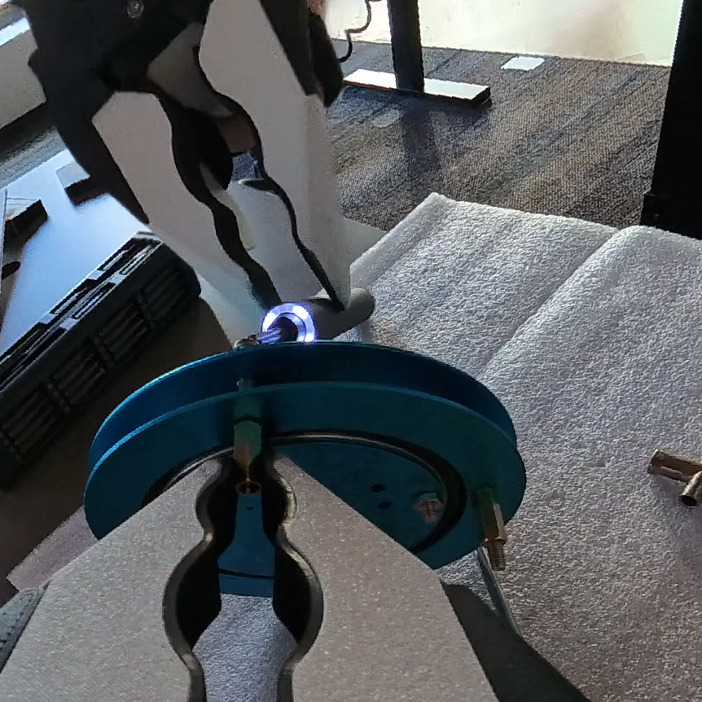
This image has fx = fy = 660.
1. From this vantage point, how far off is the spot at <677, 482>?
23.7 cm.
2. From this vantage point, how far off is the spot at <624, 348>?
29.3 cm.
3. From this vantage point, how far off is the spot at <632, 125>?
191.9 cm.
4. From this vantage point, how far off is the spot at <247, 509>?
16.2 cm.
